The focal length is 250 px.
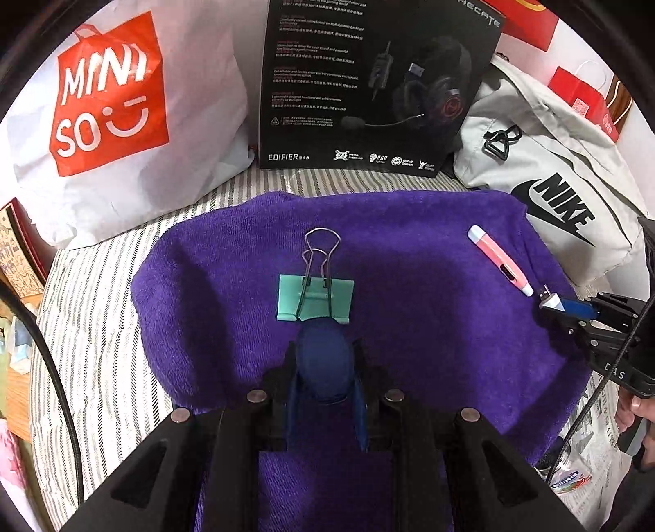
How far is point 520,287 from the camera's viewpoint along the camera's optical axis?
185 millimetres

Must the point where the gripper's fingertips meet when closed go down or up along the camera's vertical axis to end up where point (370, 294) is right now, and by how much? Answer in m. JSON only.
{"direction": "up", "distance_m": 0.028}

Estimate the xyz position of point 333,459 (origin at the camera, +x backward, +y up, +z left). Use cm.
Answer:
(-10.7, -9.0, -0.5)

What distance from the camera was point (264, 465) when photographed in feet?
0.329

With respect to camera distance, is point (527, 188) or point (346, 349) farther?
point (527, 188)

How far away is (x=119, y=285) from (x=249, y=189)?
138 millimetres

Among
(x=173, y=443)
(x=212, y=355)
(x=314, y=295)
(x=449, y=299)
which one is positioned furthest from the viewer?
(x=449, y=299)

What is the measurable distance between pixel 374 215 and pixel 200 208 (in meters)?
0.143

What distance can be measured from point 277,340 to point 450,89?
0.875ft

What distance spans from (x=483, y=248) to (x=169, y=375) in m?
0.255

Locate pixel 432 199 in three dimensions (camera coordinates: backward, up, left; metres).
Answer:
(-0.184, 0.069, -0.089)

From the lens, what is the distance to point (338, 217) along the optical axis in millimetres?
165

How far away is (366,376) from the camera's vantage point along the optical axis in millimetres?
89

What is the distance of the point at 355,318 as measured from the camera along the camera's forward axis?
0.151 m

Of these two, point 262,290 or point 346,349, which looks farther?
point 262,290

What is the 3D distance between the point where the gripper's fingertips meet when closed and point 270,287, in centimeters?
5.1

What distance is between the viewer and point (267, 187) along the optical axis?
0.698 ft

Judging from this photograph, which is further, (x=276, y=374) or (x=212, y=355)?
(x=212, y=355)

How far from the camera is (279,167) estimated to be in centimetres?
22.7

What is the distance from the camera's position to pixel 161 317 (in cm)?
10.1

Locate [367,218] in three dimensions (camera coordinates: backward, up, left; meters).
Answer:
(-0.174, 0.047, -0.031)

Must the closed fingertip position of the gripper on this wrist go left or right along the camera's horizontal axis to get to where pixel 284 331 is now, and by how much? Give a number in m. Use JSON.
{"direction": "left", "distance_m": 0.022}

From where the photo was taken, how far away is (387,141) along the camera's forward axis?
0.220m

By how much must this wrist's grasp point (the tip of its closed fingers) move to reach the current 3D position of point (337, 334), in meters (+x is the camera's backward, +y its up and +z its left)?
(0.027, 0.014, -0.006)

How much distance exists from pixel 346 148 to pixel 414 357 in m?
0.198

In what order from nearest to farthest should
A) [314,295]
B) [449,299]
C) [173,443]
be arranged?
[173,443] < [314,295] < [449,299]

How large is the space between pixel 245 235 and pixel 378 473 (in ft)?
0.517
